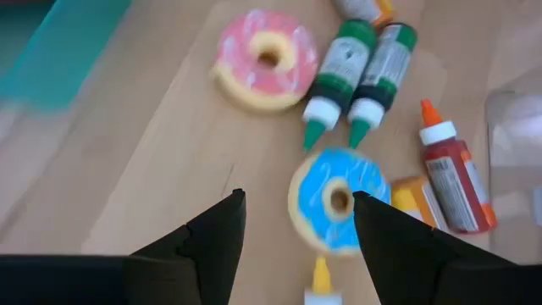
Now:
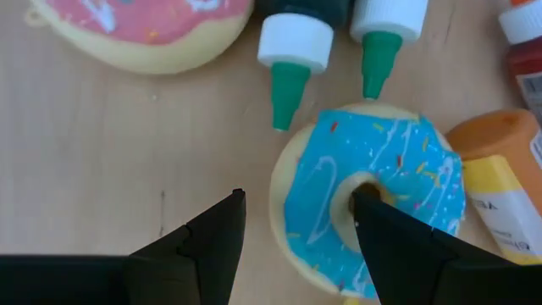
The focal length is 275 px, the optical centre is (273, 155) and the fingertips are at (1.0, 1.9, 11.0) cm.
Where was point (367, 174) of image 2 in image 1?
[344, 179]
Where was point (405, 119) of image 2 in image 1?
[365, 160]
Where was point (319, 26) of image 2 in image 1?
[334, 109]
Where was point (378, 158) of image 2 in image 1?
[350, 173]
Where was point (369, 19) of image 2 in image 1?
[357, 113]
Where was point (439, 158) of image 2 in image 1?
[379, 182]
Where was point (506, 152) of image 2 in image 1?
[412, 190]
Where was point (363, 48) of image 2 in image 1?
[351, 126]
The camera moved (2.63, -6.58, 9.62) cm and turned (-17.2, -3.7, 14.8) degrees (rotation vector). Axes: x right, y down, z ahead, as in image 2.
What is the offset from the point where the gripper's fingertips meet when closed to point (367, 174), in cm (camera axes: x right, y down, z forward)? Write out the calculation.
Same point in image 1: (344, 179)
Lens distortion: small
Corrected for the turn = (344, 179) rotated by (17.2, 3.7, -14.8) degrees = (359, 73)
Parallax in y = 73 - 174 = -101 px
Pixels from centre = 73 - 155 = -82 px
Depth = (focal length * move down - pixels from centre * move ahead) / parallax = (275 * (-6.58) - (-82) * 9.62) / (-101) = (-1809.5 - (-788.84)) / (-101) = -1020.66 / (-101) = 10.1 cm
Right of the camera = (x - centre x) * depth / focal length = (367 - 273) * 10.1 / 275 = 3.5 cm
Down from the camera = (y - centre y) * depth / focal length = (174 - 155) * 10.1 / 275 = 0.7 cm
From the fingertips = (right, down, depth) - fingertips = (3.5, 0.7, 10.1) - (1.0, 1.9, 11.0) = (2.5, -1.2, -0.9) cm
Is that point where the fingertips would close? maybe
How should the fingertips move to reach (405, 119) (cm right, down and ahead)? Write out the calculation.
Same point in image 1: (365, 160)
Lens distortion: small
Corrected for the turn = (365, 160) rotated by (17.2, 3.7, -14.8) degrees = (378, 47)
Parallax in y = 47 - 119 = -72 px
Pixels from centre = 47 - 155 = -108 px
Depth = (focal length * move down - pixels from centre * move ahead) / parallax = (275 * (-6.58) - (-108) * 9.62) / (-72) = (-1809.5 - (-1038.96)) / (-72) = -770.54 / (-72) = 10.7 cm
Right of the camera = (x - centre x) * depth / focal length = (405 - 273) * 10.7 / 275 = 5.1 cm
Down from the camera = (y - centre y) * depth / focal length = (119 - 155) * 10.7 / 275 = -1.4 cm
From the fingertips = (right, down, depth) - fingertips = (5.1, -1.4, 10.7) - (1.0, 1.9, 11.0) = (4.1, -3.3, -0.3) cm
Is that point where the fingertips would close? no
